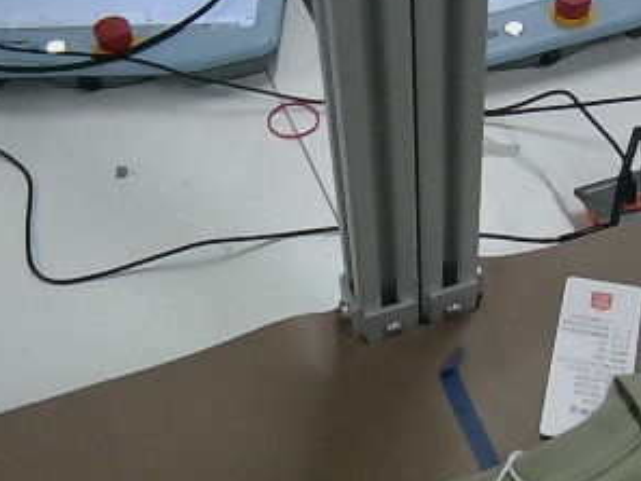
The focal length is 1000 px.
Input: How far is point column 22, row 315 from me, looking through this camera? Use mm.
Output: 679
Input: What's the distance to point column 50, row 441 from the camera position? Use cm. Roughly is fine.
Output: 48
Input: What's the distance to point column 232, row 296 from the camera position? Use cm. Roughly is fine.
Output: 68
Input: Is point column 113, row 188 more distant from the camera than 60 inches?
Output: nope
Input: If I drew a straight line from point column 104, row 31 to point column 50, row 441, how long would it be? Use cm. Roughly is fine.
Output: 42
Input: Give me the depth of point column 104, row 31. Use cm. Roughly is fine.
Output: 81
